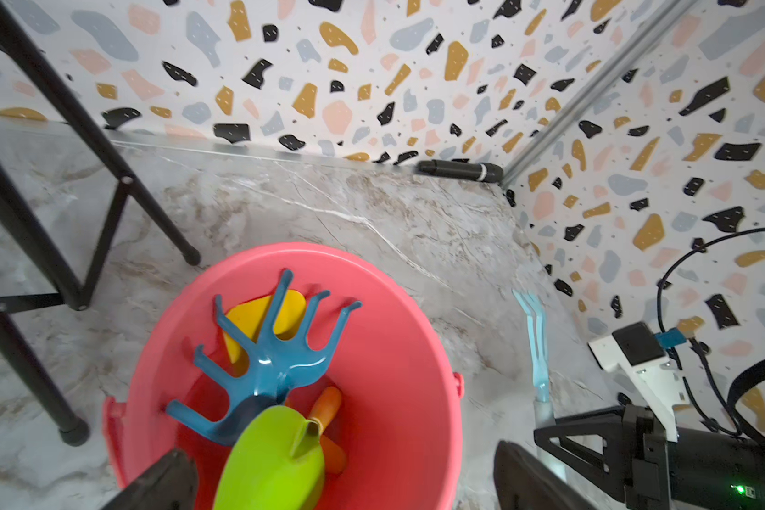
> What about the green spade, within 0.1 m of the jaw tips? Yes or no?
No
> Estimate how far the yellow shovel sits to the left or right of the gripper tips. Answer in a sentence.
My estimate is 0.049 m to the left.
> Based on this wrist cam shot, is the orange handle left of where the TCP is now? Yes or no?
Yes
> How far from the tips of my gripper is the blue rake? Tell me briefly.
Roughly 0.174 m.
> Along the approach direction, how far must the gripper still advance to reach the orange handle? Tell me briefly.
0.167 m or so.
